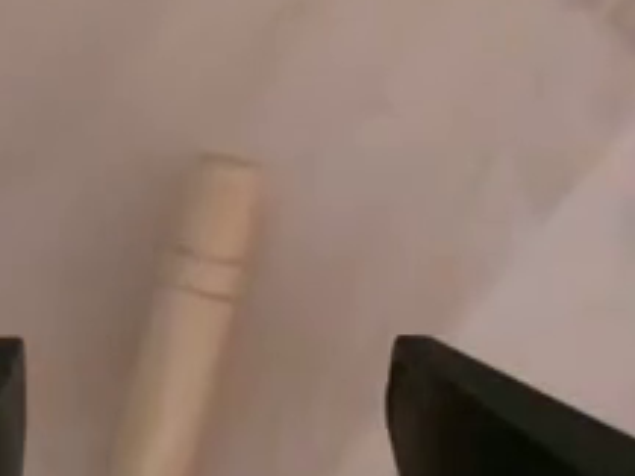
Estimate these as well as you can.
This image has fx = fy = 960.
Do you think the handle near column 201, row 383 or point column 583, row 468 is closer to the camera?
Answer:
point column 583, row 468
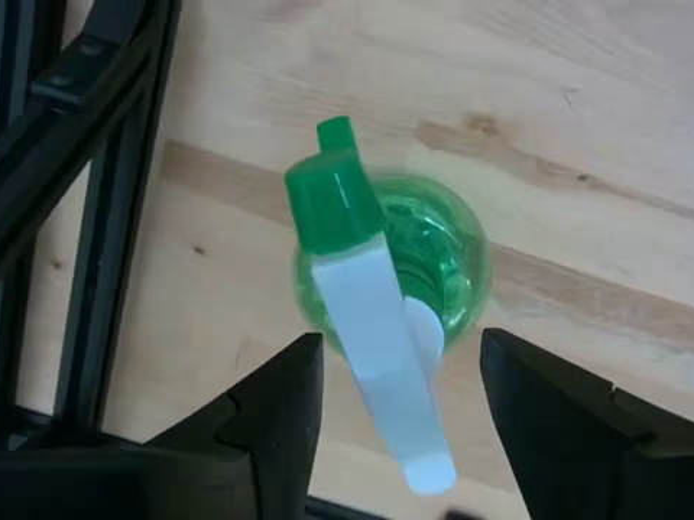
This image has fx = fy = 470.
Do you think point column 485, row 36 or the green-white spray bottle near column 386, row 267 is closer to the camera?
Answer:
green-white spray bottle near column 386, row 267
